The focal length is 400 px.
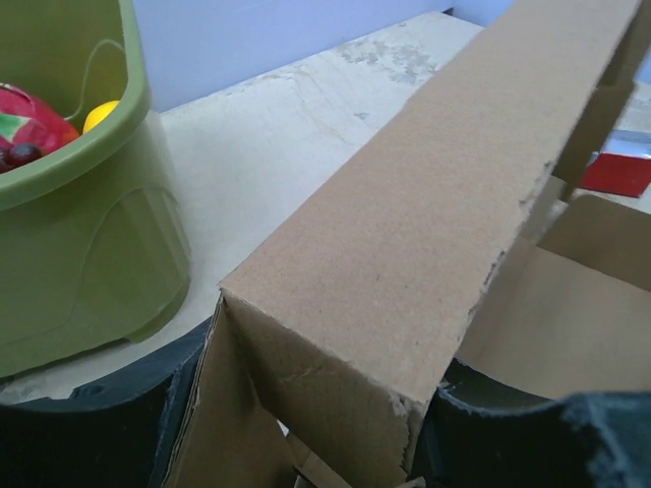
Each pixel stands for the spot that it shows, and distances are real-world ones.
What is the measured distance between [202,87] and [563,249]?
1.537ft

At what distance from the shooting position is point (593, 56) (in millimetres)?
145

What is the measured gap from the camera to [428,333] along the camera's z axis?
83 mm

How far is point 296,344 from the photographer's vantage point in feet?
0.292

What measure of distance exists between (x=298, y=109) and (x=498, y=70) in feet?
1.267

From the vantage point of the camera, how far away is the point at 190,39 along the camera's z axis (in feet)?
1.586

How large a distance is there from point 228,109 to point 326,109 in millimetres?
126

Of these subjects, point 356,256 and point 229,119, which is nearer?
point 356,256

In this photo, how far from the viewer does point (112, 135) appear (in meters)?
0.181

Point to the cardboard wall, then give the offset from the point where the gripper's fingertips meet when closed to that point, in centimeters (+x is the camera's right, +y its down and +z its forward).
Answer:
[427, 224], offset (3.3, -3.0, -4.6)

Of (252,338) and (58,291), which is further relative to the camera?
(58,291)

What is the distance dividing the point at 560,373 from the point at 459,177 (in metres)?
0.220

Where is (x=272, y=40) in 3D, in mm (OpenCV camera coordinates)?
(-84, -291, 552)

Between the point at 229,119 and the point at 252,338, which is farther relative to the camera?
the point at 229,119

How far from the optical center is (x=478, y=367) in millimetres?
271

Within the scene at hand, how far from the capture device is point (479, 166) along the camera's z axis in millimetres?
114

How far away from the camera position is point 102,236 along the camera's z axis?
0.208 meters

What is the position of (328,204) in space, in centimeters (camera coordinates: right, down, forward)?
(-0.1, -1.2, 11.2)
